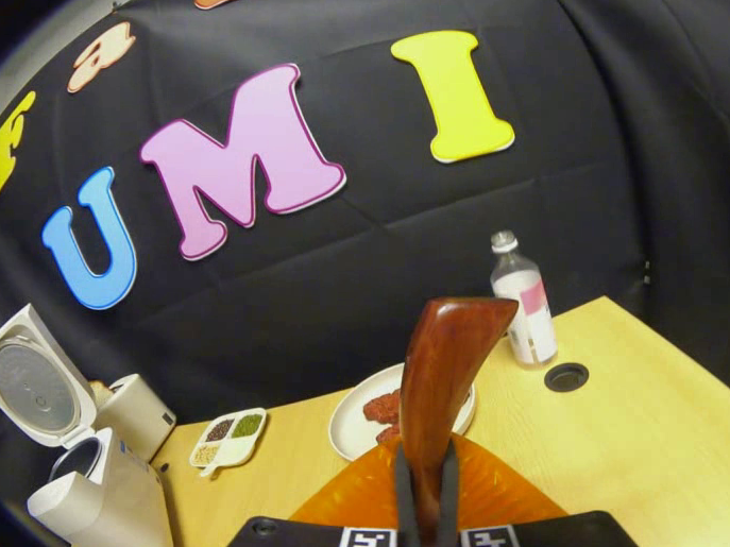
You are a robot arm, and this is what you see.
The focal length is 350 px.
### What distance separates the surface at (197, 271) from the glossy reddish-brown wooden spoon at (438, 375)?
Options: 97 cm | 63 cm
63 cm

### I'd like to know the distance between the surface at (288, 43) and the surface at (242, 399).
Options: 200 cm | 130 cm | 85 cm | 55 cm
85 cm

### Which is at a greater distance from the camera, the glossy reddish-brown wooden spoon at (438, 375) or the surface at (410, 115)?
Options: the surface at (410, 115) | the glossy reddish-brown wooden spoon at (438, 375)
the surface at (410, 115)

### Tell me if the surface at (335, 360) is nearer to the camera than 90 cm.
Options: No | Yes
Yes

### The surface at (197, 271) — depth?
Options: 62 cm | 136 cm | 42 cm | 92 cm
62 cm

